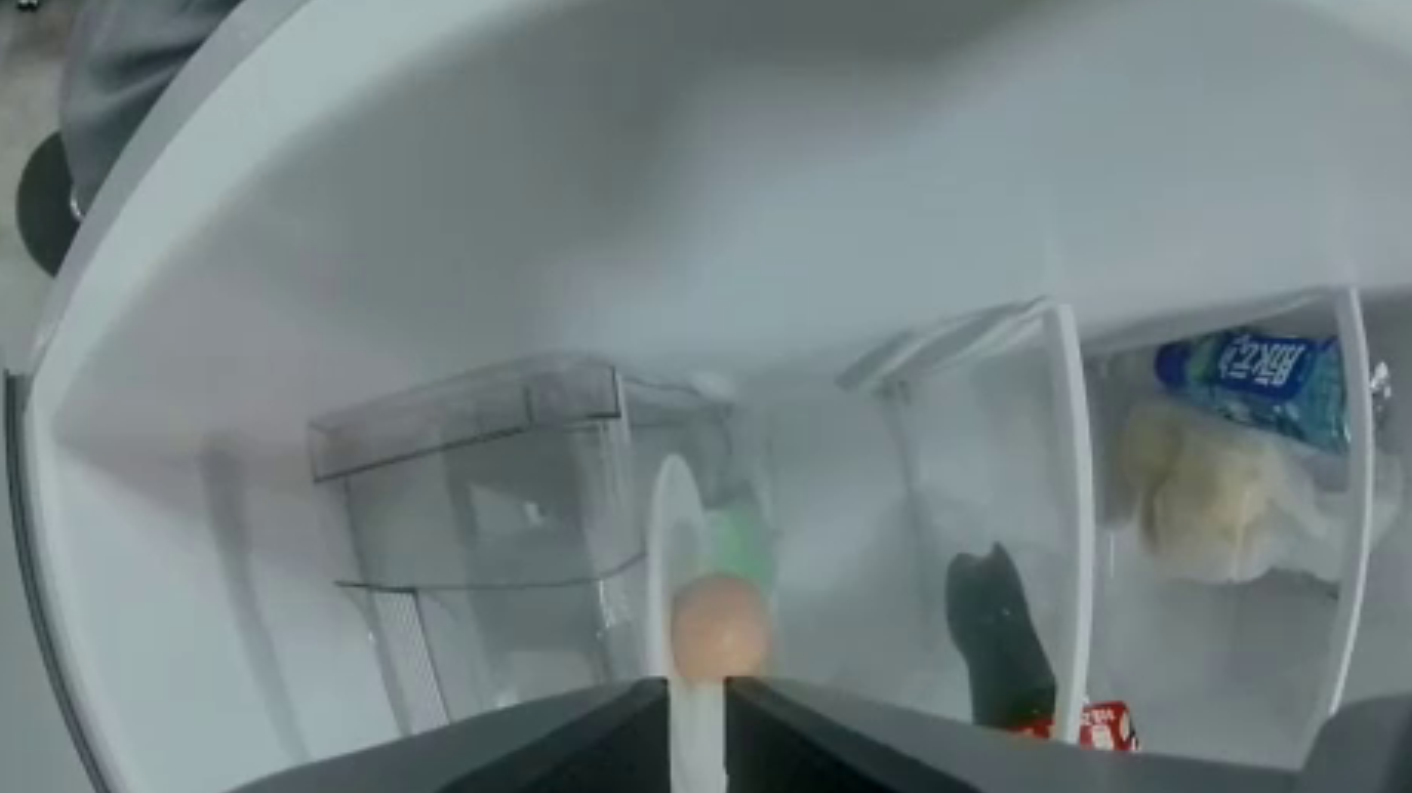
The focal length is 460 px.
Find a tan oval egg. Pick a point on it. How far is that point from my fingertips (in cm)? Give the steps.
Where the fingertips would meet: pixel (737, 667), depth ≈ 11.0 cm
Tan oval egg: pixel (721, 631), depth ≈ 16.9 cm
Ahead = object depth - fingertip depth = 16.9 - 11.0 = 5.9 cm
Right of the fingertips ≈ -0.2 cm
Down from the fingertips ≈ 1.4 cm
Total distance = √(ahead² + right² + down²) = √(5.9² + (-0.2)² + 1.4²) = 6.1 cm
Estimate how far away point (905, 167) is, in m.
0.06
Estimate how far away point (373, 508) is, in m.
0.18
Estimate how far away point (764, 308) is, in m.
0.13
